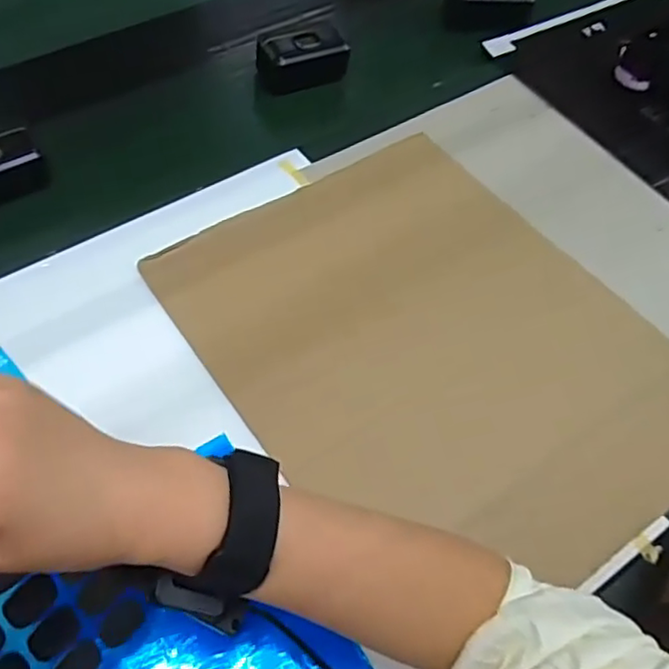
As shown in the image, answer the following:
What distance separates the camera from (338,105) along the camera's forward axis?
630mm

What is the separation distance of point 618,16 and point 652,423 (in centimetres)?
51.2

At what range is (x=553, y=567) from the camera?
0.397 m

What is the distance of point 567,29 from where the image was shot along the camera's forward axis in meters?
0.735

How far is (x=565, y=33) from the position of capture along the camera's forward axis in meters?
0.733

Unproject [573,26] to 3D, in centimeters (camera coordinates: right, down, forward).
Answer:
(25.6, -34.6, 73.5)

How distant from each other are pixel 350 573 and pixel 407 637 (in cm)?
3.7

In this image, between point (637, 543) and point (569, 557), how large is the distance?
4.7 cm

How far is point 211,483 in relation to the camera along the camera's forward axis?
24.6 centimetres

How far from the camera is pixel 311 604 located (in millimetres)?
293

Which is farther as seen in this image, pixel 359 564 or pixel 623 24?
pixel 623 24

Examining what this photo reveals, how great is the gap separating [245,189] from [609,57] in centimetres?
44.3

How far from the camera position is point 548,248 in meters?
0.498

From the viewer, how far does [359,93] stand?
645 mm

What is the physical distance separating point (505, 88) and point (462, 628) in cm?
52.4

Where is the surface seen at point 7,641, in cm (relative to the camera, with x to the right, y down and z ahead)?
(-14.9, 13.8, 25.6)

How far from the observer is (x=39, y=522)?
0.635ft

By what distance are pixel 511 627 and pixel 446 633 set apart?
0.105ft

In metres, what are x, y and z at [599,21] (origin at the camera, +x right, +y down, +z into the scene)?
(0.283, -0.350, 0.737)

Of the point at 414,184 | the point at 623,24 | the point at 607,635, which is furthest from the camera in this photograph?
the point at 623,24

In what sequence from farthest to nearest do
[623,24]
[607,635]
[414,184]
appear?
[623,24], [414,184], [607,635]

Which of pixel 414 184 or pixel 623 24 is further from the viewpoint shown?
pixel 623 24
